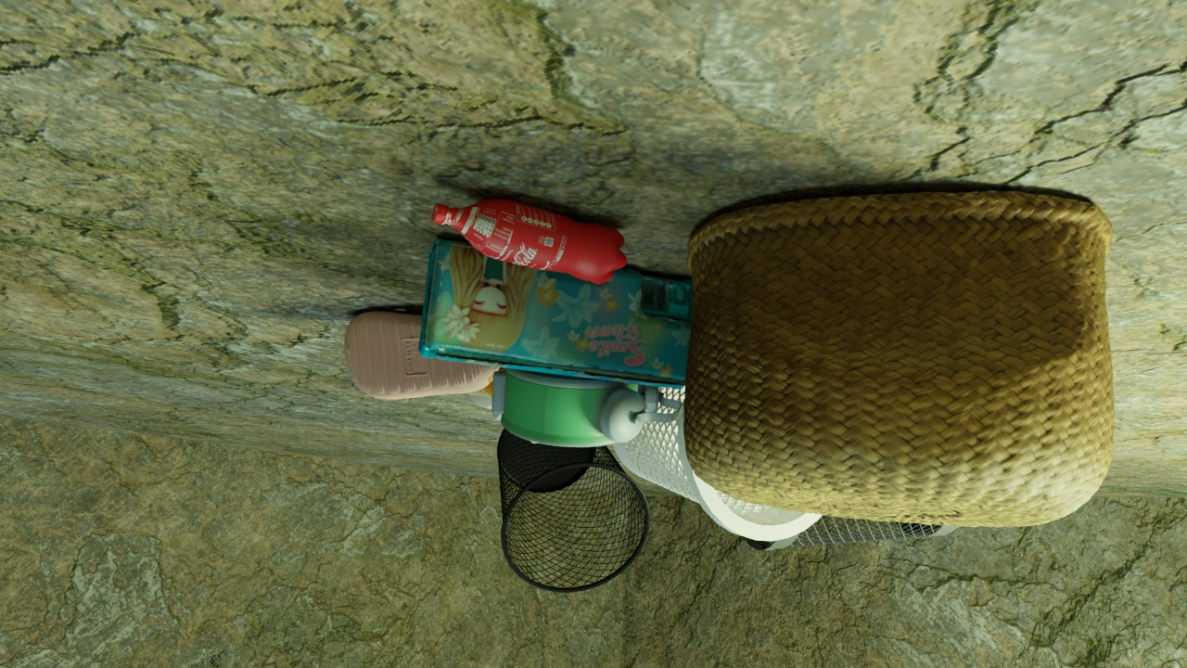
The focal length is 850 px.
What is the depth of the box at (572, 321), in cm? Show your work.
Edge pixels: (423, 297), (690, 332)
Real span ≈ 21.8 cm
Apparent span = √((690 − 423)² + (332 − 297)²) = 269 px
Distance from the camera = focal length × real span / apparent span = 850 × 21.8 / 269 = 68.9 cm
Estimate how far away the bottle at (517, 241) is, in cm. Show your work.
Edge pixels: (432, 210), (626, 262)
Real span ≈ 14.0 cm
Apparent span = √((626 − 432)² + (262 − 210)²) = 201 px
Distance from the camera = focal length × real span / apparent span = 850 × 14.0 / 201 = 59.2 cm
